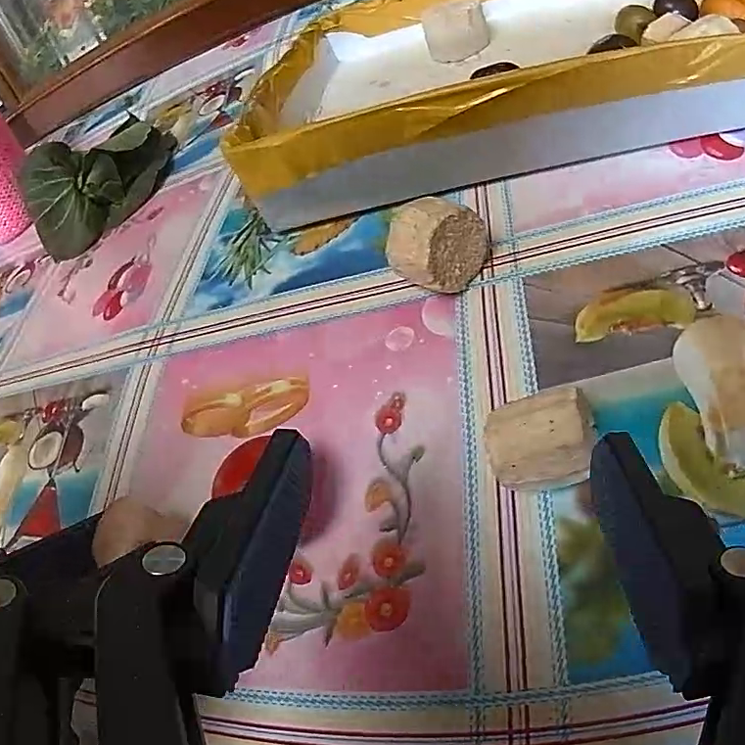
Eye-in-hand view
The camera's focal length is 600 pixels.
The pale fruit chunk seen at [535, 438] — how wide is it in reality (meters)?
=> About 0.026 meters, judging by the image.
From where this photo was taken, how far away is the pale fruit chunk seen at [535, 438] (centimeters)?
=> It's roughly 13.2 centimeters from the lens.
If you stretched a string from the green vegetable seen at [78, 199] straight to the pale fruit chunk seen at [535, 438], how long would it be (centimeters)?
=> 34.8 centimeters
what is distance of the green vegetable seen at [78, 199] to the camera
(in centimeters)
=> 34.0 centimeters from the camera.
